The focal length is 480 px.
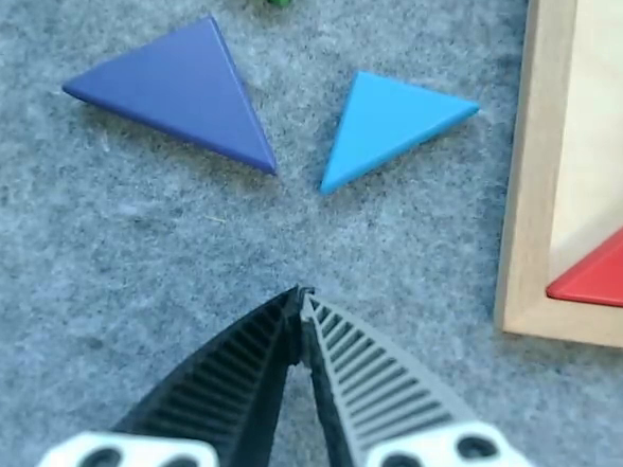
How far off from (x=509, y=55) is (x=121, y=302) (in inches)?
5.08

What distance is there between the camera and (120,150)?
14.1 centimetres

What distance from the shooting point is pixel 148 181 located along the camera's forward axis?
0.458 ft

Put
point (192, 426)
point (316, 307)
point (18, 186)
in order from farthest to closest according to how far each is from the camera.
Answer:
point (18, 186), point (316, 307), point (192, 426)

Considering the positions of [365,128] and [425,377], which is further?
[365,128]

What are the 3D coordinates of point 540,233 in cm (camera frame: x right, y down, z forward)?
(5.9, 0.0, 12.1)

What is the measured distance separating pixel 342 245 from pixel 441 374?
0.044 metres

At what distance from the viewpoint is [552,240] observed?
0.126m

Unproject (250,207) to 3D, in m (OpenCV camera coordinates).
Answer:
(-0.017, -0.008, 0.136)

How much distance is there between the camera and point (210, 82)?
0.428 feet

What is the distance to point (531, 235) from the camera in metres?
0.121

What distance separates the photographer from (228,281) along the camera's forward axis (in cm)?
13.6

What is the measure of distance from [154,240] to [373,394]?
0.081 metres

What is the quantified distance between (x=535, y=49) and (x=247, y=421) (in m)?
0.114

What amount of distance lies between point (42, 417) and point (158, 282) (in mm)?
50

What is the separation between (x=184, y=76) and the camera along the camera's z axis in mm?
131

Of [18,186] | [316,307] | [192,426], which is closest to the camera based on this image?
[192,426]

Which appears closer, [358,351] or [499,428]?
[358,351]

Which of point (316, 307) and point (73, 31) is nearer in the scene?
point (316, 307)

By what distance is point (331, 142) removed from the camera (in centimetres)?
13.6

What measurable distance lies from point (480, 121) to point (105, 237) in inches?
4.38

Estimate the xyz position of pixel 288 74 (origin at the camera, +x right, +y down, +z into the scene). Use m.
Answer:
(-0.007, -0.046, 0.138)

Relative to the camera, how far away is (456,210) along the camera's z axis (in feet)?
0.430
